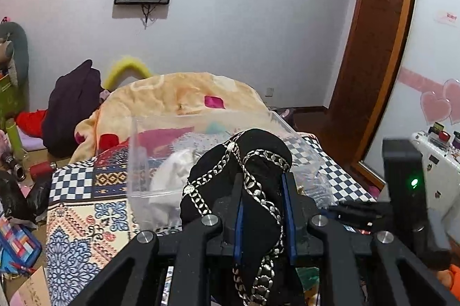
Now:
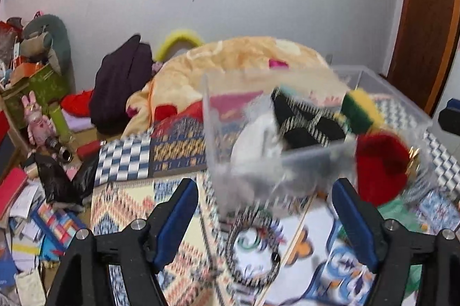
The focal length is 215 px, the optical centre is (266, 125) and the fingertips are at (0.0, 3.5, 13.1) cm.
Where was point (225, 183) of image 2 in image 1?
[144, 207]
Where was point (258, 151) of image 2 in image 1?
[167, 183]
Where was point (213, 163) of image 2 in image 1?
[131, 193]
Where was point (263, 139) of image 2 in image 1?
[172, 173]
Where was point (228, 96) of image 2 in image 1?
[162, 130]
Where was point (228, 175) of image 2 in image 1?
[146, 201]
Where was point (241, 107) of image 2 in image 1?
[171, 142]
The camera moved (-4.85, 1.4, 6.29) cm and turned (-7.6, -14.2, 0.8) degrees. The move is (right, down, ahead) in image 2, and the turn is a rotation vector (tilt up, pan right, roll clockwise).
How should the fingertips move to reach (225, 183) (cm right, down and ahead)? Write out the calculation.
Match in image 1: (144, 207)
Lens distortion: too large to triangulate
Estimated depth ~ 15.7 cm
Right of the camera ~ -3.1 cm
Down from the camera ~ 4.4 cm
From the fingertips = (right, down, depth) - fingertips = (-3.1, 4.4, 15.7) - (0.0, 3.5, 13.1) = (-3.1, 0.9, 2.6) cm
Would closing now pinch that exact spot? no
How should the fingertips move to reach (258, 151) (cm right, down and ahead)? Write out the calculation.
Match in image 1: (167, 183)
Lens distortion: too large to triangulate
Estimated depth ~ 20.2 cm
Right of the camera = (x - centre x) * depth / focal length = (258 - 266) * 20.2 / 215 = -0.8 cm
Down from the camera = (y - centre y) * depth / focal length = (151 - 125) * 20.2 / 215 = 2.4 cm
From the fingertips = (right, down, depth) - fingertips = (-0.8, 2.4, 20.2) - (0.0, 3.5, 13.1) = (-0.8, -1.1, 7.1) cm
Would closing now pinch that exact spot? no
